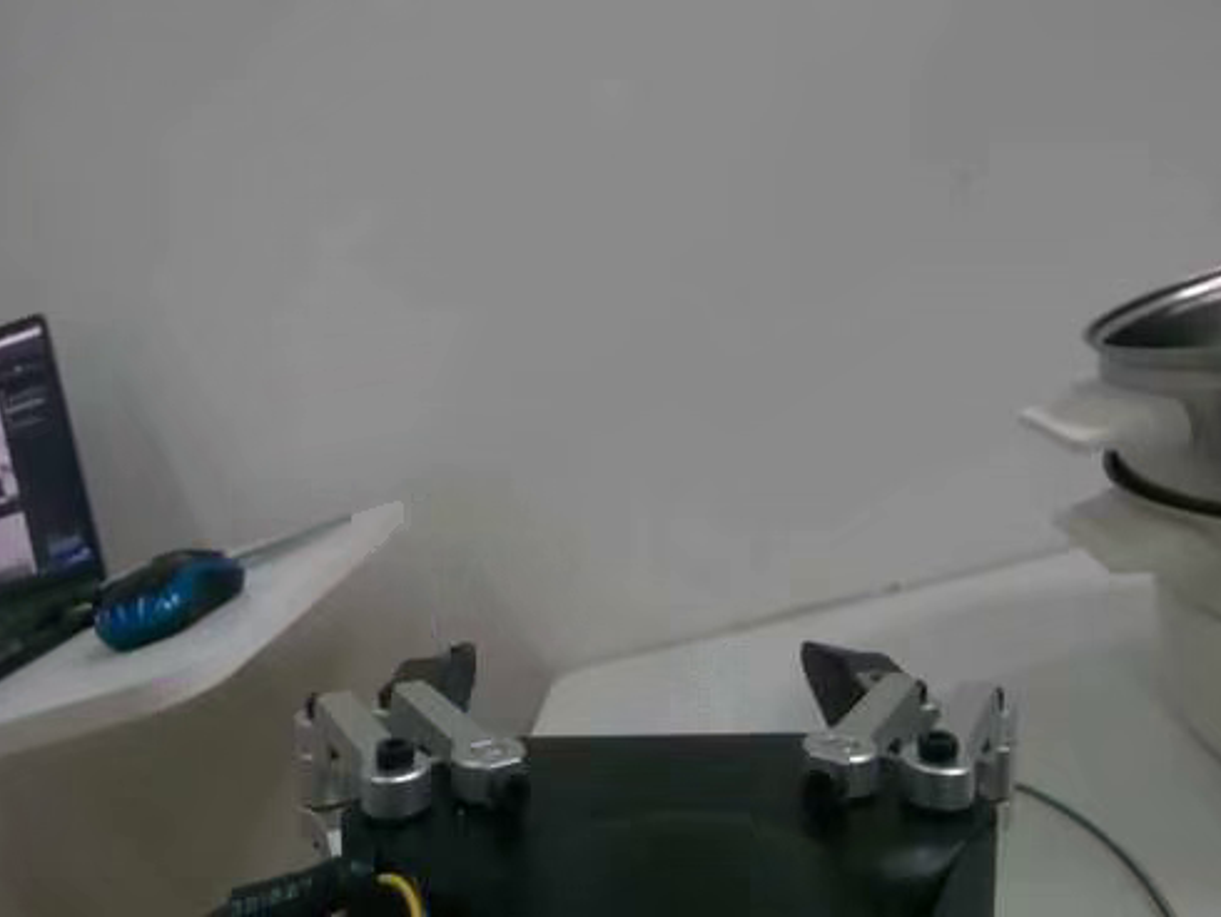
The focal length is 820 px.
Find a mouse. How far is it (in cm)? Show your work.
Pixel: (183, 584)
Endpoints: (99, 632), (232, 558)
Span in the image = √((232 - 99)² + (632 - 558)²) = 152 px
Physical span ≈ 8.4 cm
Distance from the camera = focal length · physical span / span in the image = 820 · 8.4 / 152 = 45.3 cm
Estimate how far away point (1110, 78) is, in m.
0.617
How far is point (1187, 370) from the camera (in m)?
0.332
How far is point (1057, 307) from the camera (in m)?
0.658
